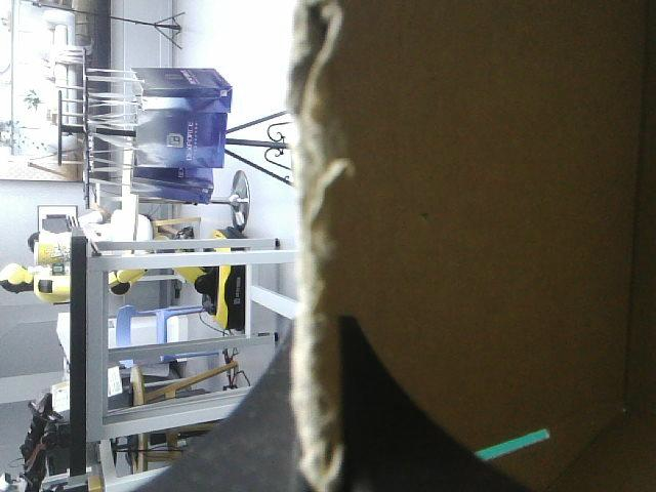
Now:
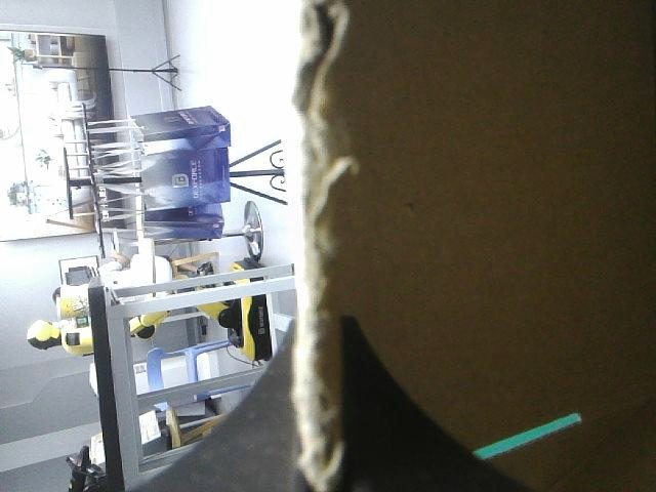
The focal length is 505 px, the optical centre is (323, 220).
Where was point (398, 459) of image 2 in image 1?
on the gripper
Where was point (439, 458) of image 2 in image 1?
on the gripper
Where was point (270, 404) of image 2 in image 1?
on the gripper
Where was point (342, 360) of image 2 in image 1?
on the gripper
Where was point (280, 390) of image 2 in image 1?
on the gripper
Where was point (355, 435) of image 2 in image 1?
on the gripper
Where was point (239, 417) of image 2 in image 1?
on the gripper
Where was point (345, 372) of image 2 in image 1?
on the gripper
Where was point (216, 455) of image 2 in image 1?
on the gripper
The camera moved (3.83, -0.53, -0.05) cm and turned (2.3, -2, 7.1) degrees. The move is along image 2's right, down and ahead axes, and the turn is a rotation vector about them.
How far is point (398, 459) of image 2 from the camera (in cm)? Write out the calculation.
Same point in image 1: it moves with the camera, so can't triangulate
Estimated depth ≈ 6.5 cm
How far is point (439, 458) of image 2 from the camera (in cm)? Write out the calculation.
Same point in image 1: it moves with the camera, so can't triangulate
Estimated depth ≈ 6.5 cm
